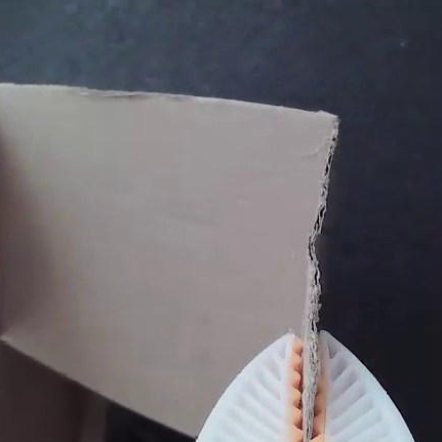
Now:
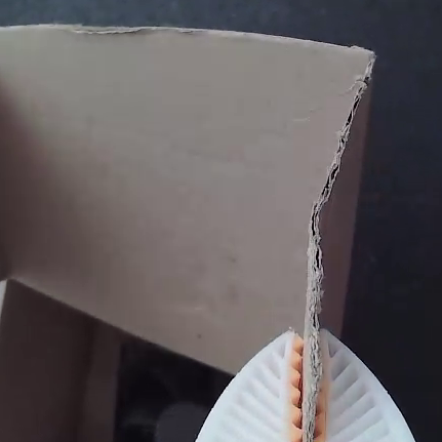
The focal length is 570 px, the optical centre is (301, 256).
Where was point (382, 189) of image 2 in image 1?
[357, 256]
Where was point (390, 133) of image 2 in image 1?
[365, 199]
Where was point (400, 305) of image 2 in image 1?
[375, 371]
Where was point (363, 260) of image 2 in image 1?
[338, 328]
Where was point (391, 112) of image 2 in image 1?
[366, 177]
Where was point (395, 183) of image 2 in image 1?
[370, 249]
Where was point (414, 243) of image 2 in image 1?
[389, 310]
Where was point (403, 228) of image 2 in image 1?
[378, 295]
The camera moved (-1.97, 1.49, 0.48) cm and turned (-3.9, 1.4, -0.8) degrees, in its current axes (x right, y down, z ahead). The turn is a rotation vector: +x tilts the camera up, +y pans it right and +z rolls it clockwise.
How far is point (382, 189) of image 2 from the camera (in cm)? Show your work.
In image 1: (357, 256)
Lens distortion: small
Corrected for the turn = (357, 256) rotated by (3.9, -1.4, 0.8) degrees = (343, 218)
Shift in x = 343 - 382 = -39 px
Pixels from centre = 343 - 301 = 42 px
Depth = (focal length × move right - pixels from centre × move ahead) / shift = (570 × (-1.97) - 42 × 0.48) / (-39) = (-1122.9 - 20.16) / (-39) = -1143.06 / (-39) = 29.3 cm
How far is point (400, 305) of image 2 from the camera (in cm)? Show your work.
In image 1: (375, 371)
Lens distortion: small
Corrected for the turn = (375, 371) rotated by (3.9, -1.4, 0.8) degrees = (359, 332)
Shift in x = 359 - 400 = -41 px
Pixels from centre = 359 - 301 = 58 px
Depth = (focal length × move right - pixels from centre × move ahead) / shift = (570 × (-1.97) - 58 × 0.48) / (-41) = (-1122.9 - 27.84) / (-41) = -1150.74 / (-41) = 28.1 cm
